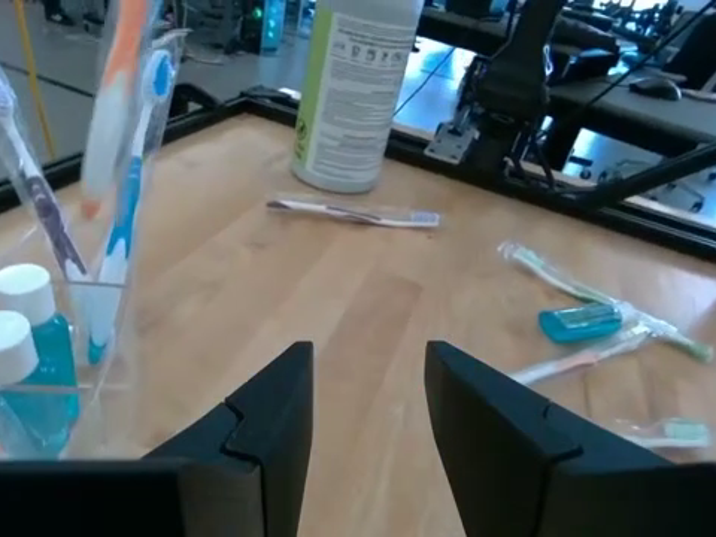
- At what distance from the camera does the tall white container seen at <355, 90> appear? Write numbers in words.
- forty-nine centimetres
- At what distance from the camera does the cup seen at <20, 351> appear? Write numbers in words.
- seventeen centimetres
- At what distance from the camera does the spot at <663, 443> appear? Write numbers in words.
- thirty-four centimetres
- At what distance from the camera does the spot at <285, 181> appear? Write numbers in words.
- fifty-six centimetres
- At what distance from the camera does the spot at <372, 510> appear? Write numbers in words.
- twenty-five centimetres
- At what distance from the camera does the spot at <373, 121> appear? Write numbers in words.
- fifty-two centimetres
